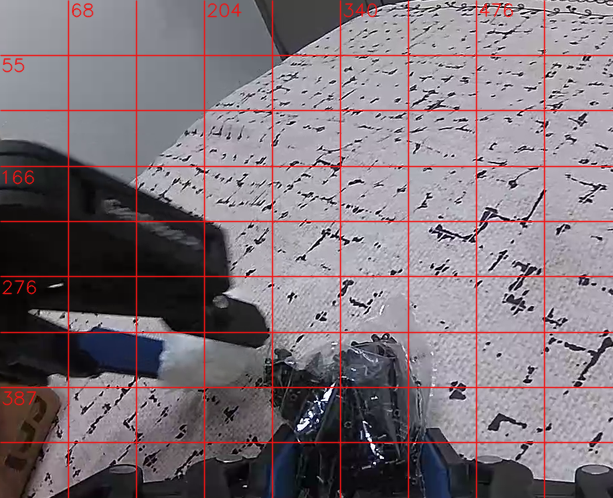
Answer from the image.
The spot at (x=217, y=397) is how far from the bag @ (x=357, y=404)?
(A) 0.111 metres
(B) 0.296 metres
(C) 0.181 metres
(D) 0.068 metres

(A)

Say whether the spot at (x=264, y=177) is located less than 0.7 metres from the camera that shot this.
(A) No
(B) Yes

(B)

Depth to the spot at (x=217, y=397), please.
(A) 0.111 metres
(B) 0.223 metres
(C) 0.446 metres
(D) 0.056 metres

(B)

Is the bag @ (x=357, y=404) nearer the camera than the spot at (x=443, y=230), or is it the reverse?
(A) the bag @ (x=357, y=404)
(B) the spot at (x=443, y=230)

(A)

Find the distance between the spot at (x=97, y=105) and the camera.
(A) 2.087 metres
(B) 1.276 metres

(B)

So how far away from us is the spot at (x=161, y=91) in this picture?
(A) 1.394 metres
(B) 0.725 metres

(A)

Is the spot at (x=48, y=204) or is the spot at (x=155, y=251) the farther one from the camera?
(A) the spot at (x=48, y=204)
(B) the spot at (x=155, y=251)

(B)

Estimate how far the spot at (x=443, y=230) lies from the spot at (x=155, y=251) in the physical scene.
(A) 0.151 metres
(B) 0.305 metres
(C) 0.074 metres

(A)

